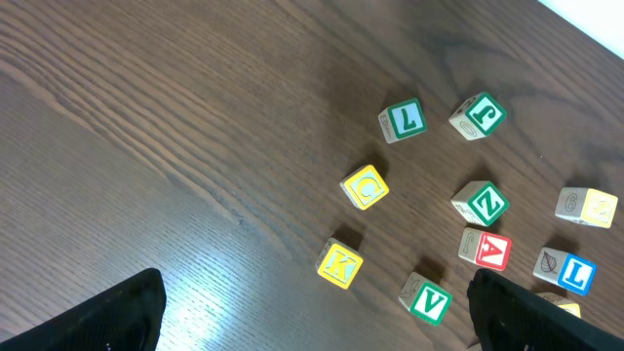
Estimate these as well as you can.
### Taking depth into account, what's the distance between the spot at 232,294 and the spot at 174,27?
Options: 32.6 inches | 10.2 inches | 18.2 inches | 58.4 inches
10.2 inches

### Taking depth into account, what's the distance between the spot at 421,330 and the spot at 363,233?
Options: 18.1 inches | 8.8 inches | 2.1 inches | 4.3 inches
4.3 inches

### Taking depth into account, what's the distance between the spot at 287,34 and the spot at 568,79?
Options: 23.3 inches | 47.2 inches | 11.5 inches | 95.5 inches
11.5 inches

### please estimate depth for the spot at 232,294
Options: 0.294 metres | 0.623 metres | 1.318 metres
0.294 metres

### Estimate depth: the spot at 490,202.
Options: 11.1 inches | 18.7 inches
11.1 inches

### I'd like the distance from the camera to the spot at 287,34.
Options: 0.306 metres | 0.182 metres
0.306 metres

